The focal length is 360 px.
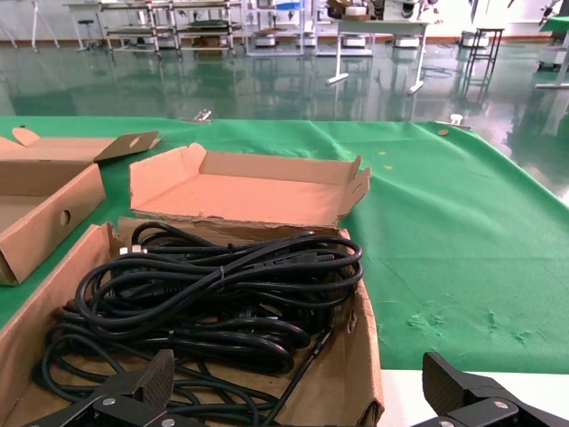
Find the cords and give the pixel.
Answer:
[213, 286]

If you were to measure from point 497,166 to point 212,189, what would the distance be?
1.359 feet

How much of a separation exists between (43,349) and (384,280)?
0.287 metres

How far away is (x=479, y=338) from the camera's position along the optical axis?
0.272 meters

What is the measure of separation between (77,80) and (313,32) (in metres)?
2.670

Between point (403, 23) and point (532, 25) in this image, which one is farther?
point (532, 25)

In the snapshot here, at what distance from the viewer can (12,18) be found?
493.5 cm

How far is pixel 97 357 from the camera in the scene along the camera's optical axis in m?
0.272

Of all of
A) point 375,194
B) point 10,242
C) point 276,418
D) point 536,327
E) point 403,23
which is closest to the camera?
point 276,418

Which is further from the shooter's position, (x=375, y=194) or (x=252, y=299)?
(x=375, y=194)

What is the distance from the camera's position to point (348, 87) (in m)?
3.247

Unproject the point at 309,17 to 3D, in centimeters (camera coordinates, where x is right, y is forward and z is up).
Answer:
(30.1, 425.7, 236.5)

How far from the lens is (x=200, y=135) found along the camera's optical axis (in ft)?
2.168

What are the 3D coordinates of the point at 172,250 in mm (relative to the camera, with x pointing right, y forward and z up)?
(-103, 326, -34)

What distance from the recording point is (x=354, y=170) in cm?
47.8

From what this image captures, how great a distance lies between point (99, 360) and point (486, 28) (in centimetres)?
432.0

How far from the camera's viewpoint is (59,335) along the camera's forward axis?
266 mm

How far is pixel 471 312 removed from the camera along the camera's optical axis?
0.294m
